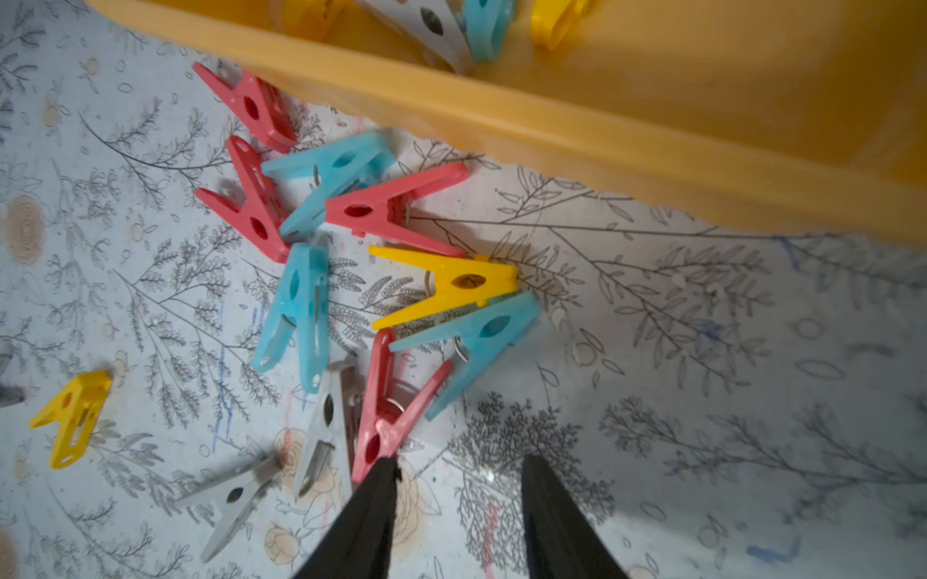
Prompt: Sweeping your gaze from the left side of the picture, which of the grey clothespin at 336,415 or the yellow clothespin at 75,405 would you notice earlier?
Response: The yellow clothespin.

Prompt: A horizontal line sweeps down the photo from the top edge. Which of the yellow clothespin at 75,405 or the teal clothespin at 301,300 does it touch first?
Response: The teal clothespin.

Prompt: Do you disagree or agree: the gripper isn't to the right of the teal clothespin at 301,300 in the wrist camera image.
Response: Disagree.

Prompt: Which side of the teal clothespin at 301,300, right or left, should a spoon go if it must sit between the teal clothespin at 301,300 and the yellow clothespin at 75,405 in the picture?
Response: Left.

